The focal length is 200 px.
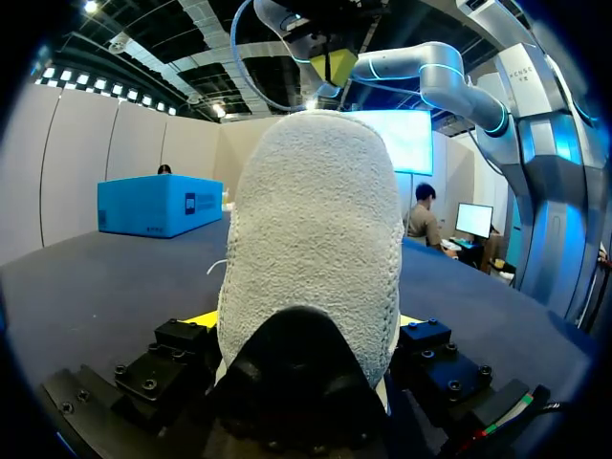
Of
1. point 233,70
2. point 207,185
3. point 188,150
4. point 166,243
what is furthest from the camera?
point 233,70

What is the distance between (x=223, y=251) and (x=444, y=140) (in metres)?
2.840

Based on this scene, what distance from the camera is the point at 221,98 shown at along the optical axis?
4.263 m

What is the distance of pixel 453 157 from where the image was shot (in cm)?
201.4

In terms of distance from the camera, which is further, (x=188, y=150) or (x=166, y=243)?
(x=188, y=150)

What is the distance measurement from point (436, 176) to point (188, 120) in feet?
10.597

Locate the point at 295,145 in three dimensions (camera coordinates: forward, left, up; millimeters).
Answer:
(68, 3, 32)

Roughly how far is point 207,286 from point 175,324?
144 millimetres

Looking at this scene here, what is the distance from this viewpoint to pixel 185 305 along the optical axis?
0.505ft

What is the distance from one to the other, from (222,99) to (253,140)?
3.474 metres

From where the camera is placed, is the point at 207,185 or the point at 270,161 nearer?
the point at 270,161

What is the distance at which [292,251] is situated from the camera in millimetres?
62

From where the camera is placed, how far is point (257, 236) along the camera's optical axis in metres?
0.065

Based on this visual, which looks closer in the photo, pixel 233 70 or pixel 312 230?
pixel 312 230

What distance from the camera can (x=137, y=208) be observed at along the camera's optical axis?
352mm

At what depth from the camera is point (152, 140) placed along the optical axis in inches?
64.62

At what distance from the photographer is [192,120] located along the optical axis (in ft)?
6.819

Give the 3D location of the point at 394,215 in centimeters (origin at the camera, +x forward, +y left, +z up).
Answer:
(6.7, -3.2, 0.7)

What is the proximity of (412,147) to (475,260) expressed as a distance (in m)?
1.470

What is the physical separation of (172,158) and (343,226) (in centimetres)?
271.4

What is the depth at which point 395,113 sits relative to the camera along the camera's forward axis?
61.48 inches

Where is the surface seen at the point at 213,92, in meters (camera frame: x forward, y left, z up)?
(3.958, 2.379, 3.741)

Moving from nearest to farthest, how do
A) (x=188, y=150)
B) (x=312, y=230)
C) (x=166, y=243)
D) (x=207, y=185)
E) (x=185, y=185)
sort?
1. (x=312, y=230)
2. (x=166, y=243)
3. (x=185, y=185)
4. (x=207, y=185)
5. (x=188, y=150)
